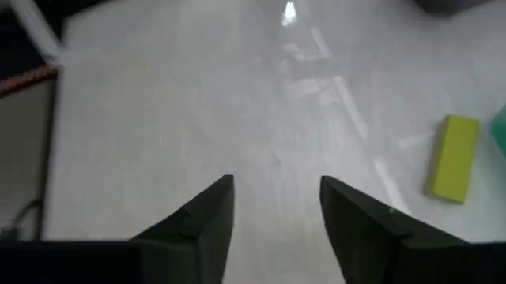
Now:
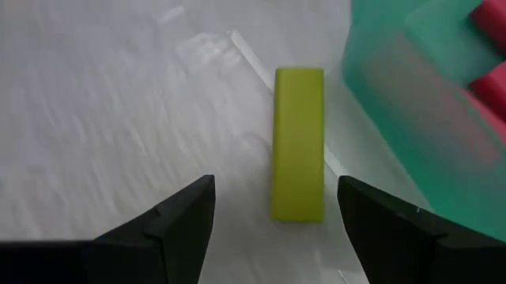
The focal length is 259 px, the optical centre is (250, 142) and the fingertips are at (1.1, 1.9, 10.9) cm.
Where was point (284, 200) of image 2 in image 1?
[441, 188]
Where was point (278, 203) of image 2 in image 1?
[437, 188]
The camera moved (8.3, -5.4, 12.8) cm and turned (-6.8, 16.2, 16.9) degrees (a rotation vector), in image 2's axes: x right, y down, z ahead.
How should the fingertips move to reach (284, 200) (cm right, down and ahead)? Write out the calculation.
In image 1: (441, 188)
Lens distortion: small
With the camera's turn undone = (441, 188) rotated by (6.8, -16.2, -16.9) degrees = (346, 114)
Disparity in y = 114 - 200 = -86 px
Pixels from centre = 114 - 142 = -28 px
Depth = (focal length × move down - pixels from centre × move ahead) / disparity = (259 × (-5.4) - (-28) × 12.8) / (-86) = (-1398.6 - (-358.4)) / (-86) = -1040.2 / (-86) = 12.1 cm
Right of the camera = (x - centre x) × depth / focal length = (284 - 250) × 12.1 / 259 = 1.6 cm
Down from the camera = (y - centre y) × depth / focal length = (200 - 142) × 12.1 / 259 = 2.7 cm
From the fingertips = (right, down, depth) - fingertips = (1.6, 2.7, 12.1) - (1.1, 1.9, 10.9) = (0.5, 0.8, 1.2) cm
Between the fingers? maybe
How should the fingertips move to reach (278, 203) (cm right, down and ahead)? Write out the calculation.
In image 1: (437, 188)
Lens distortion: small
With the camera's turn undone = (437, 188) rotated by (6.8, -16.2, -16.9) degrees = (343, 115)
Disparity in y = 115 - 203 = -88 px
Pixels from centre = 115 - 142 = -27 px
Depth = (focal length × move down - pixels from centre × move ahead) / disparity = (259 × (-5.4) - (-27) × 12.8) / (-88) = (-1398.6 - (-345.6)) / (-88) = -1053 / (-88) = 12.0 cm
Right of the camera = (x - centre x) × depth / focal length = (278 - 250) × 12.0 / 259 = 1.3 cm
Down from the camera = (y - centre y) × depth / focal length = (203 - 142) × 12.0 / 259 = 2.8 cm
From the fingertips = (right, down, depth) - fingertips = (1.3, 2.8, 12.0) - (1.1, 1.9, 10.9) = (0.2, 0.9, 1.1) cm
Between the fingers? maybe
